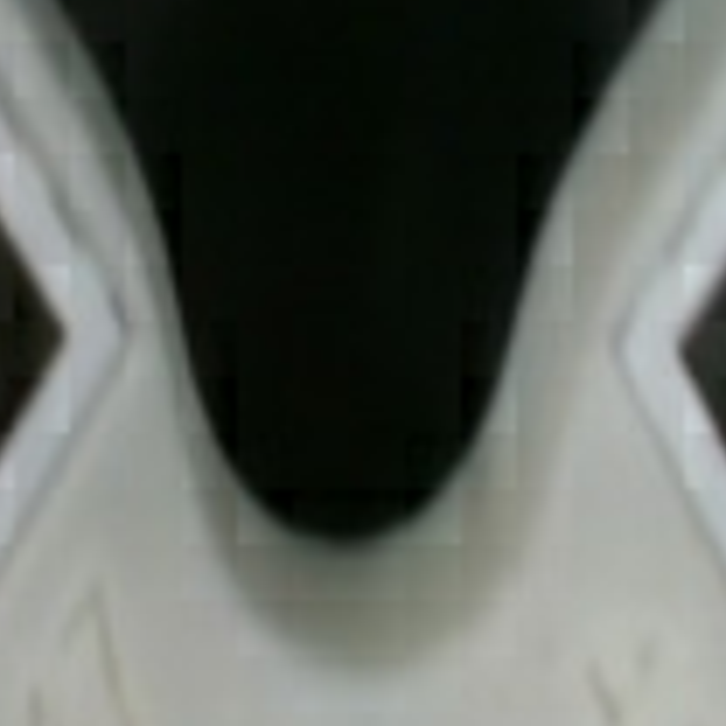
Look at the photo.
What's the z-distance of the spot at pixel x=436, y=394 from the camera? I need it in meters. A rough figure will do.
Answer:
~0.11 m
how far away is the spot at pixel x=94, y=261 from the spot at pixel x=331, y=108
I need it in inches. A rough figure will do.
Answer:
~2 in
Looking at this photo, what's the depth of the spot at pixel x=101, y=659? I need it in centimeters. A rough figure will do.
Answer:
~6 cm
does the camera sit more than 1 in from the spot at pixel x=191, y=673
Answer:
yes
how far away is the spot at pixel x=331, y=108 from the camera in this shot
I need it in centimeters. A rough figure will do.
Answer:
~11 cm
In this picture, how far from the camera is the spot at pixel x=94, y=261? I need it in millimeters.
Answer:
~61 mm
